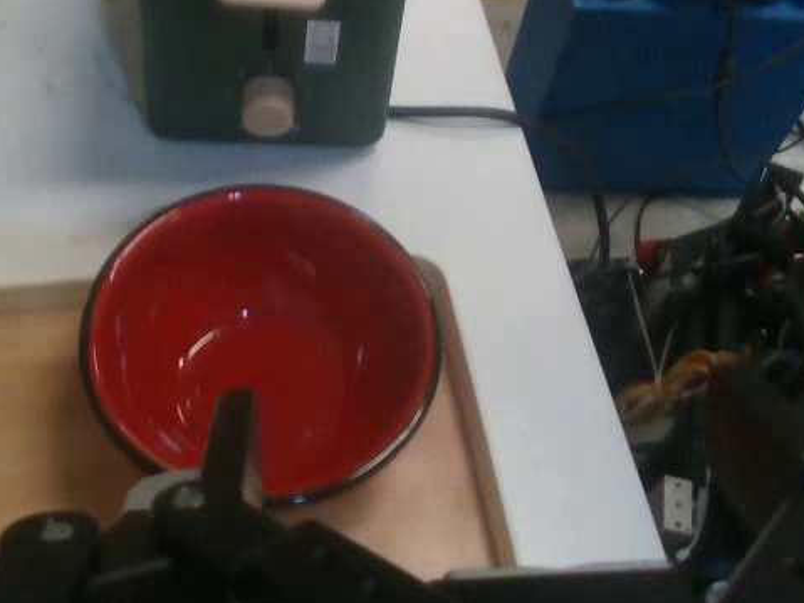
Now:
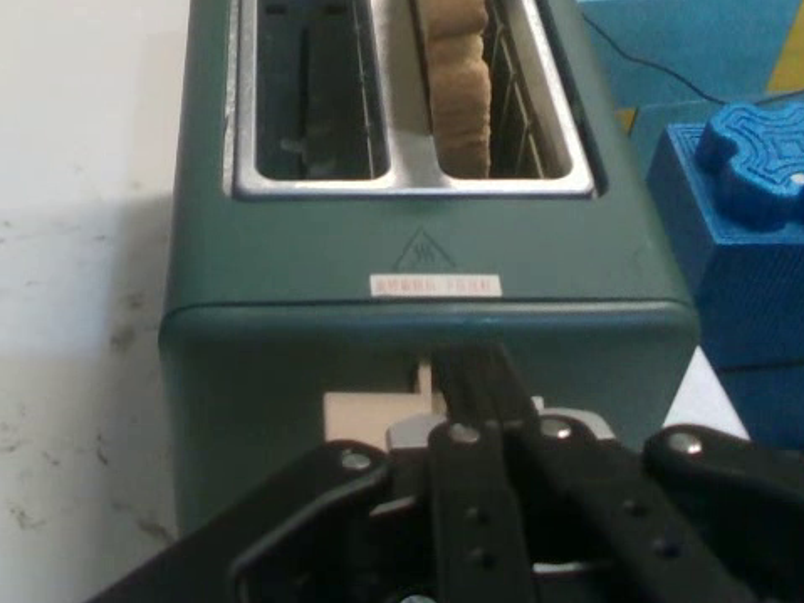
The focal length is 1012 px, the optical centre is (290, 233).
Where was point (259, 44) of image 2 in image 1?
out of view
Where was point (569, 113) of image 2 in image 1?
out of view
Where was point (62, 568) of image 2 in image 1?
[73, 112]
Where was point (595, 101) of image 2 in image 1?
out of view
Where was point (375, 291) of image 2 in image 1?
out of view
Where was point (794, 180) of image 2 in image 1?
out of view
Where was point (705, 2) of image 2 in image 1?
out of view
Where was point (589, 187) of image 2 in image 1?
out of view
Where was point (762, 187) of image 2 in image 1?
out of view
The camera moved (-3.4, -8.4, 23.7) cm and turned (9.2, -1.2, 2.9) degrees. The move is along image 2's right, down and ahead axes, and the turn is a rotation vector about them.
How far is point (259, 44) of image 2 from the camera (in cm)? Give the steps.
Match in image 1: out of view, so can't triangulate
Estimated depth ≈ 31.1 cm
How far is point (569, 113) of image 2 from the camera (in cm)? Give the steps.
Match in image 1: out of view, so can't triangulate
Estimated depth ≈ 28.2 cm
